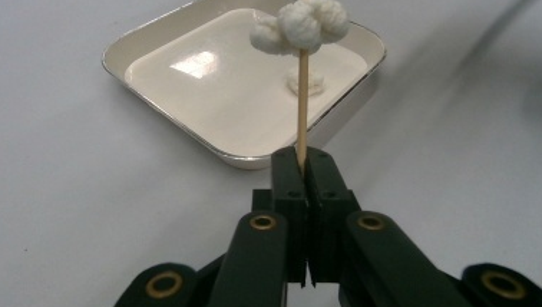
**The surface at (73,151) closer than 12 inches to the lens?**
yes

**Can you estimate how far the surface at (27,223) is from the surface at (263,75)? A rough figure will do.**
6 inches

**Tell me the distance between the surface at (73,151) and the surface at (205,247). A rough figure will do.**
4 inches

**Estimate how far from the lens the surface at (263,75) is. A rough figure will do.**
9 inches

